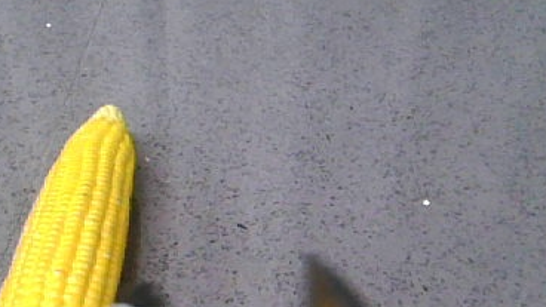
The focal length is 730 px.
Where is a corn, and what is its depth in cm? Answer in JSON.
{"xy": [60, 286], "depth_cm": 30.1}
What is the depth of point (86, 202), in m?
0.343
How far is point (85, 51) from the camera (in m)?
0.544
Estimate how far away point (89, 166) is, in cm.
36.6
